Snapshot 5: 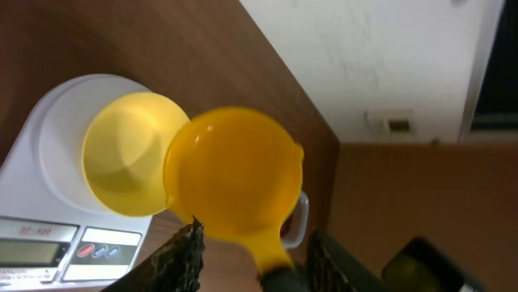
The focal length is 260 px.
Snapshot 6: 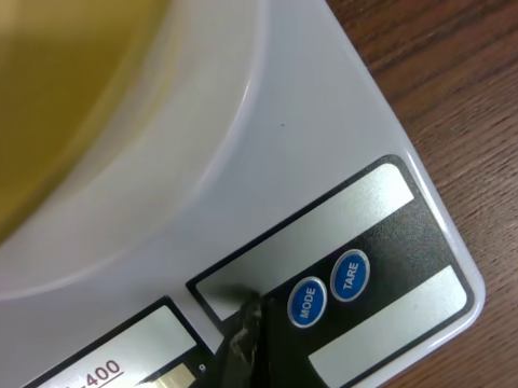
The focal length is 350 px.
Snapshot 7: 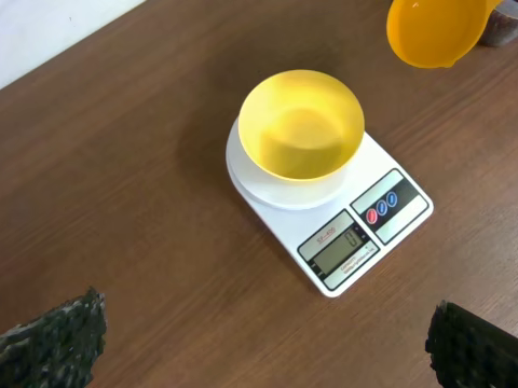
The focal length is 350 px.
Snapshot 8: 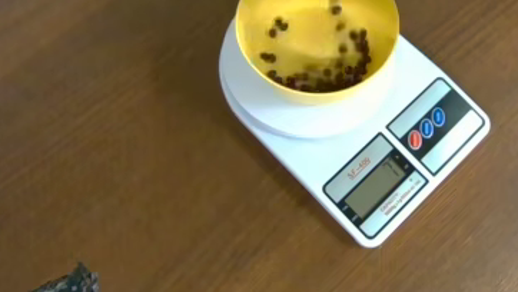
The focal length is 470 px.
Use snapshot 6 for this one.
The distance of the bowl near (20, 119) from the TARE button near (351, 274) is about 9.1 cm.
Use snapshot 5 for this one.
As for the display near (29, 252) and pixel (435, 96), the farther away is pixel (435, 96).
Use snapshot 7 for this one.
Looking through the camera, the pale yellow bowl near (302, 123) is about 38.1 cm away.
